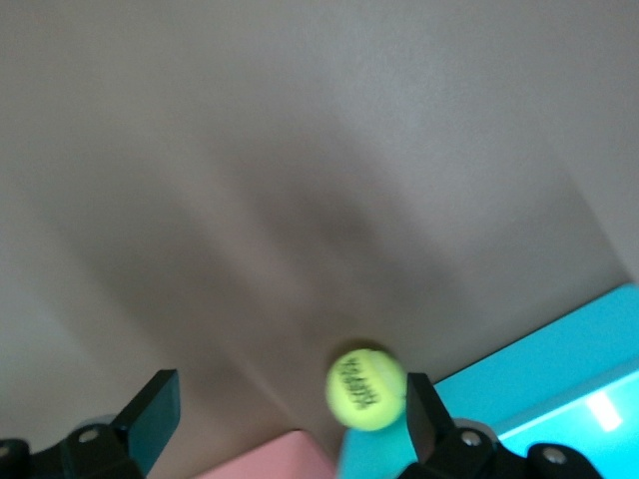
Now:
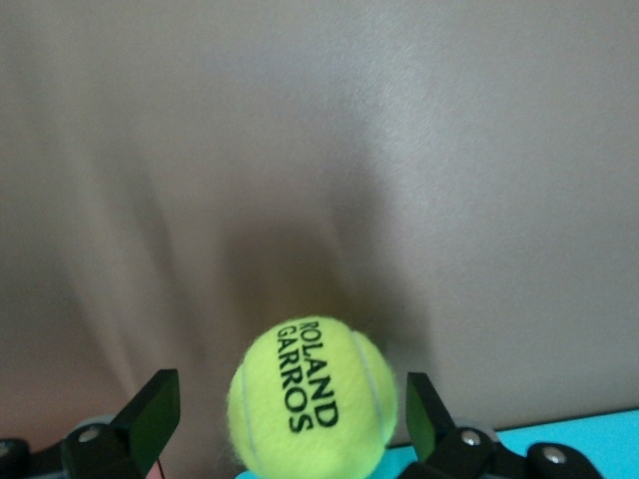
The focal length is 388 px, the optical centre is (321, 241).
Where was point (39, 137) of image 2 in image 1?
[201, 310]
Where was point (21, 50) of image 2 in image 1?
[181, 278]
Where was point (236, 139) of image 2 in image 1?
[284, 280]
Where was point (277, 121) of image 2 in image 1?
[298, 265]
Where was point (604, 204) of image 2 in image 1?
[468, 242]
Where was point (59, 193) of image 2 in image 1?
[218, 330]
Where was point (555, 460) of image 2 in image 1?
on the gripper
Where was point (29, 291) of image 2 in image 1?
[222, 377]
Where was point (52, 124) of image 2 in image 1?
[204, 303]
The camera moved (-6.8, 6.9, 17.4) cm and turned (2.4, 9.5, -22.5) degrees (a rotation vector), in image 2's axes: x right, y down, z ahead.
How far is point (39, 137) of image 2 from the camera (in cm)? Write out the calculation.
In image 1: (201, 310)
Lens distortion: small
With the camera's turn undone = (201, 310) rotated by (-2.4, -9.5, 22.5) degrees = (104, 264)
Shift in y = 264 - 137 = 127 px
Pixels from centre = 264 - 241 = 23 px
Depth = (focal length * move down - pixels from centre * move ahead) / shift = (388 * 6.9 - 23 * 17.4) / 127 = (2677.2 - 400.2) / 127 = 2277 / 127 = 17.9 cm
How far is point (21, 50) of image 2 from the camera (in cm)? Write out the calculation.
In image 1: (181, 278)
Lens distortion: small
With the camera's turn undone = (181, 278) rotated by (-2.4, -9.5, 22.5) degrees = (97, 223)
Shift in y = 223 - 50 = 173 px
Pixels from centre = 223 - 241 = -18 px
Depth = (focal length * move down - pixels from centre * move ahead) / shift = (388 * 6.9 - (-18) * 17.4) / 173 = (2677.2 - (-313.2)) / 173 = 2990.4 / 173 = 17.3 cm
